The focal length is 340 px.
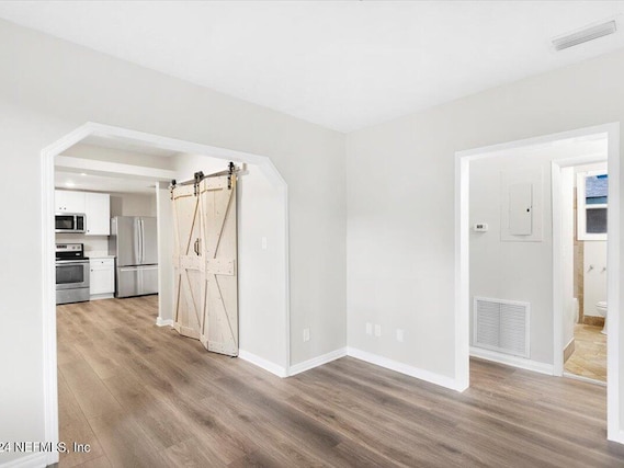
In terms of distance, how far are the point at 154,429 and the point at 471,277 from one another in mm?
3492

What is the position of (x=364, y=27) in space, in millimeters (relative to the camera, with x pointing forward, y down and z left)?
(2048, -1254, -322)

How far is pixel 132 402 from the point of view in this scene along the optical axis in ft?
9.66

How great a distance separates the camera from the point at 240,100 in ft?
10.1

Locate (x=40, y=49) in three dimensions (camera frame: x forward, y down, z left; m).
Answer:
(2.12, -1.13, 1.66)

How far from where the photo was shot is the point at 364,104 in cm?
322

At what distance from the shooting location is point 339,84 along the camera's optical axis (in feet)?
9.27

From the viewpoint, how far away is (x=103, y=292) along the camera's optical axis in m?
7.81

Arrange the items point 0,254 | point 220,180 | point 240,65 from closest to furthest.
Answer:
1. point 0,254
2. point 240,65
3. point 220,180

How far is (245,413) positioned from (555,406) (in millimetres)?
2539

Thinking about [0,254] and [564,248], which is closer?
[0,254]

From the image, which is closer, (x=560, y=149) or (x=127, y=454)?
(x=127, y=454)

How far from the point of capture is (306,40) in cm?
218

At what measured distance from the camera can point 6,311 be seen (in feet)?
6.62

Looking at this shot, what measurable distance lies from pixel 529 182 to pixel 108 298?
333 inches

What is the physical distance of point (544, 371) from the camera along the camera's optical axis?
11.0 feet

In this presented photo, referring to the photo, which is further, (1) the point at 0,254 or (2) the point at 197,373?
(2) the point at 197,373

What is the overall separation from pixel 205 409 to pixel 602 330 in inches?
214

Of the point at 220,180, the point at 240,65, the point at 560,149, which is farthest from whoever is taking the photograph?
the point at 220,180

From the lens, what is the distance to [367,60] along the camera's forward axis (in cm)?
243

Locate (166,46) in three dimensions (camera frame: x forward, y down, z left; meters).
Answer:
(2.26, -1.24, 0.96)

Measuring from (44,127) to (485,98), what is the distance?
129 inches

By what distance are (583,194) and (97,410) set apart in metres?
6.69
